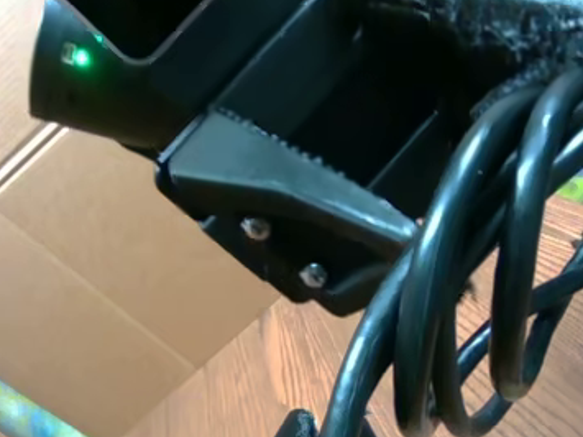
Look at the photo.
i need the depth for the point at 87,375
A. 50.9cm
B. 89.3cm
B.
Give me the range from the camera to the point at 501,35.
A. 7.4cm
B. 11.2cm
B.
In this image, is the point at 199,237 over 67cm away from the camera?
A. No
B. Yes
B.
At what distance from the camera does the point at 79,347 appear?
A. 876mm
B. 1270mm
A.
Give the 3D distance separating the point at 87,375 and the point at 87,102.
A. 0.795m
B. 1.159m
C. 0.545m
A.
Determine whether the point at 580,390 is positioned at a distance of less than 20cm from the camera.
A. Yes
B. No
B.
